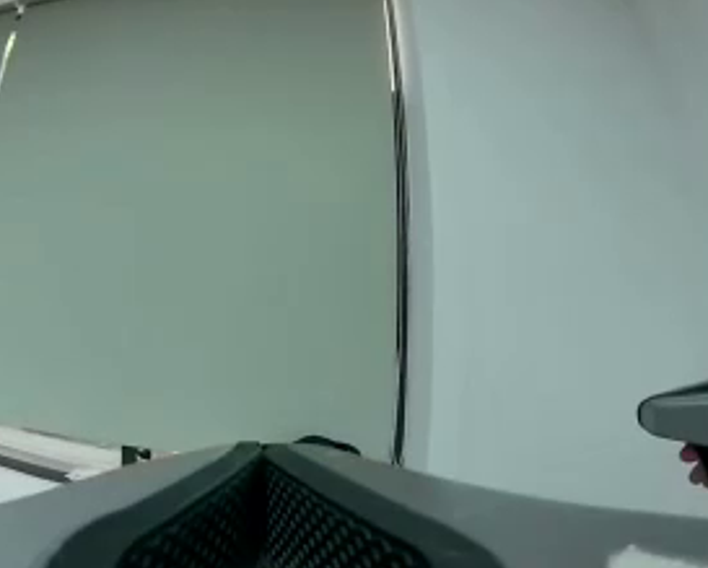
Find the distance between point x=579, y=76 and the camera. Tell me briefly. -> That's 48.7 inches.
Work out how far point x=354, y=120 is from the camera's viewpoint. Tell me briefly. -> I'd say 51.9 inches.
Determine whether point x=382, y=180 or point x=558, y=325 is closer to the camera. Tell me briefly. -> Looks like point x=558, y=325.
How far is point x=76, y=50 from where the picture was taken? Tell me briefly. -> 47.1 inches.
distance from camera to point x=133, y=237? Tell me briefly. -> The camera is 46.5 inches from point x=133, y=237.
